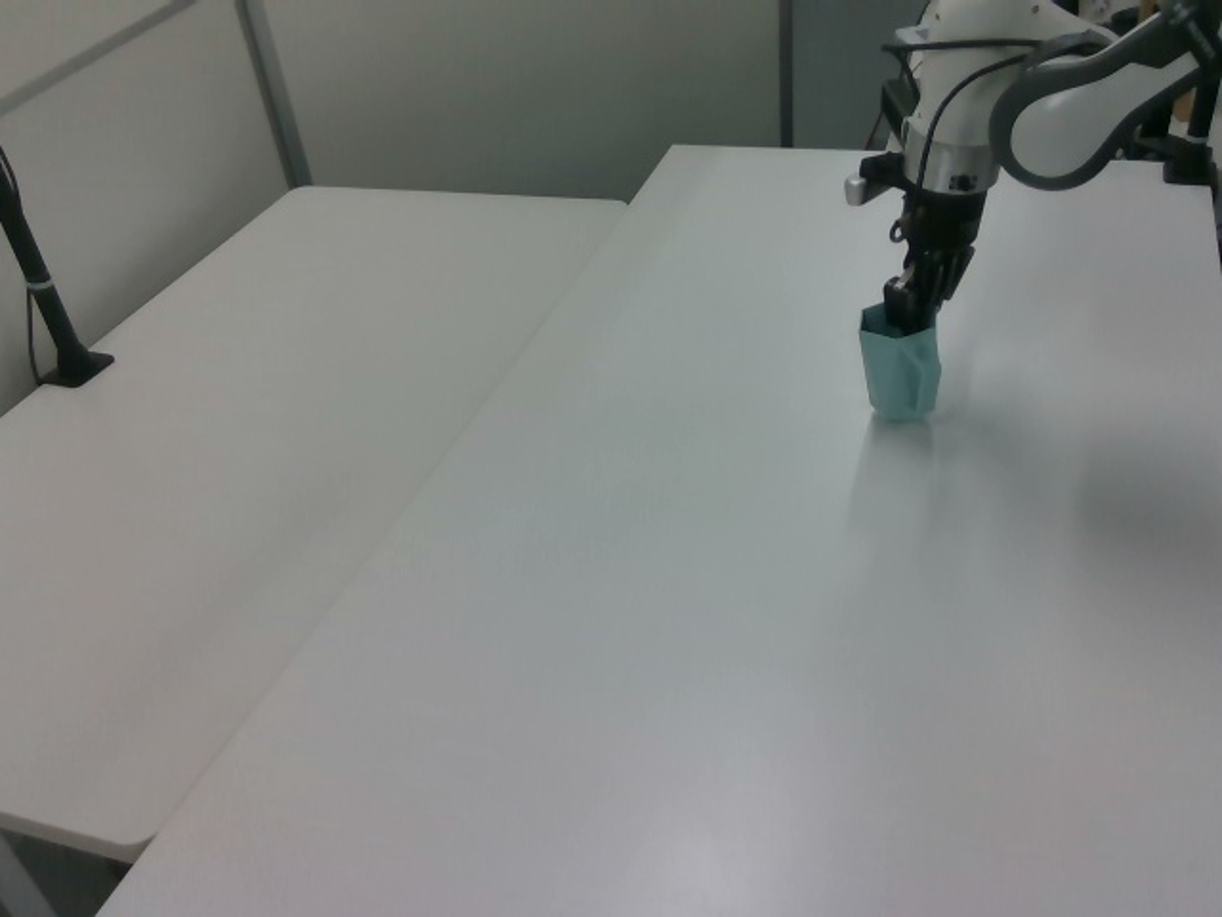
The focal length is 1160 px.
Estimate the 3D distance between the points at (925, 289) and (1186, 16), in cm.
36.3
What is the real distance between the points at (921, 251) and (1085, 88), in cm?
24.9
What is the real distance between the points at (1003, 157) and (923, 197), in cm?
14.0
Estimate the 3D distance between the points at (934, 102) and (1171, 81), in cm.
20.9
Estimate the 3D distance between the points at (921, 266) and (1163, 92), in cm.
28.7
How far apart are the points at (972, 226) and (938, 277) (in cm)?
6.5
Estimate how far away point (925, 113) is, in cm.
105.7
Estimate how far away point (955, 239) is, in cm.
111.4
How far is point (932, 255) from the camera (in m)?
1.138
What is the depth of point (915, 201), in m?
1.109
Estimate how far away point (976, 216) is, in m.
1.109
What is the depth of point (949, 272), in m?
1.172
